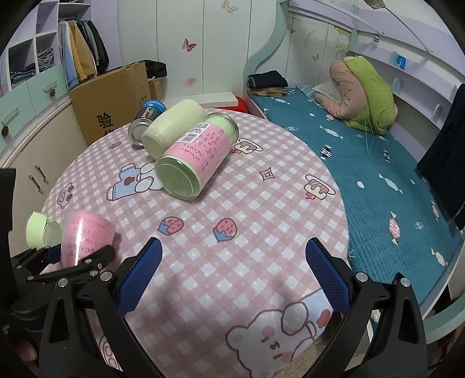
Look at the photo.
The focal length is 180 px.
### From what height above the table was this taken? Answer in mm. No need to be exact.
The camera is at 181 mm.

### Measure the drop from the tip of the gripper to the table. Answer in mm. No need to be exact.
The drop is 62 mm.

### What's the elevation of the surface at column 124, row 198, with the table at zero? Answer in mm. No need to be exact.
It's 0 mm up.

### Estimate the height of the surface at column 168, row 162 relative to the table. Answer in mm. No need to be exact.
Its height is 59 mm.

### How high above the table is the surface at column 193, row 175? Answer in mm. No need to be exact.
Its height is 48 mm.

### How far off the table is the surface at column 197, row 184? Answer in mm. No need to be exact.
It's 36 mm up.

